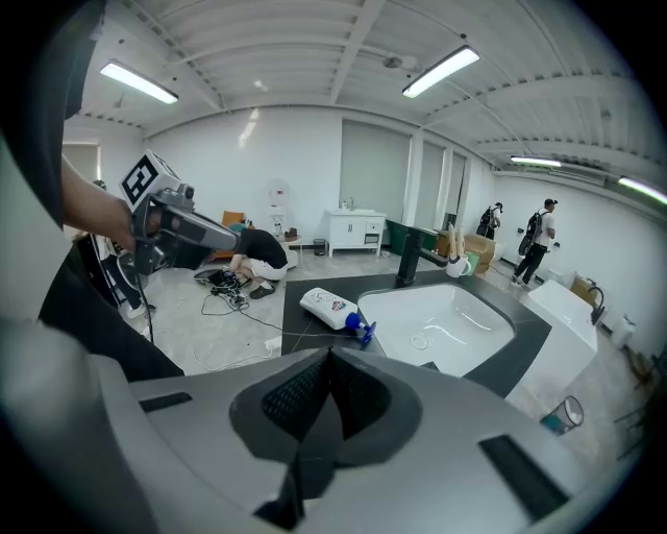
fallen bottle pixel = (328, 306)
